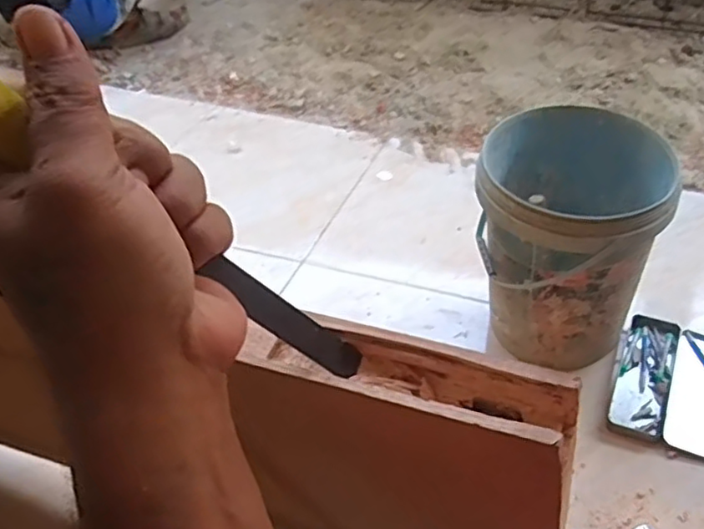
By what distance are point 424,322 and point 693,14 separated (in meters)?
1.676

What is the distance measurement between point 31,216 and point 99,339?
0.045 meters

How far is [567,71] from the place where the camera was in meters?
1.836

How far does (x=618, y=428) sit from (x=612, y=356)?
16.5cm

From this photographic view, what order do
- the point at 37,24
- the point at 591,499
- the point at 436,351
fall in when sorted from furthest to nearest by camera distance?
1. the point at 591,499
2. the point at 436,351
3. the point at 37,24

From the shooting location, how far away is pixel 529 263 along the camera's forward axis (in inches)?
36.28

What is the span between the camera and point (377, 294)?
1.282 m

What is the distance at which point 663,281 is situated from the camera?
3.848 ft

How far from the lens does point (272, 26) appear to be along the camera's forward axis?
6.976 feet

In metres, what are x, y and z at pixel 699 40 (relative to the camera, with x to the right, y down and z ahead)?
(1.122, -0.731, 1.872)

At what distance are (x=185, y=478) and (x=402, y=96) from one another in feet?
5.471

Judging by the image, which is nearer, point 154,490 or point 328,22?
point 154,490

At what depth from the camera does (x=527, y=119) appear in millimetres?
1027

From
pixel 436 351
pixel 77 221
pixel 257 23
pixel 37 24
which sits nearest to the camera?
pixel 77 221

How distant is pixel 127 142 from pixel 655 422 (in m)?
0.954

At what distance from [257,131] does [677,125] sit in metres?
1.122

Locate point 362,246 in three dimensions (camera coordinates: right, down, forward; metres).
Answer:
(0.033, -0.035, 1.374)

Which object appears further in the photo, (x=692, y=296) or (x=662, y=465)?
(x=692, y=296)

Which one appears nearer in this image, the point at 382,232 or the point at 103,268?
the point at 103,268

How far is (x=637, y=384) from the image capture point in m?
1.014

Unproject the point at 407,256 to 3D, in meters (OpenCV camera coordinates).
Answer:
(0.128, -0.014, 1.338)

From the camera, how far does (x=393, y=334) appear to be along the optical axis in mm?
310

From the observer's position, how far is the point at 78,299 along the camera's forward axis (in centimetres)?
23.2
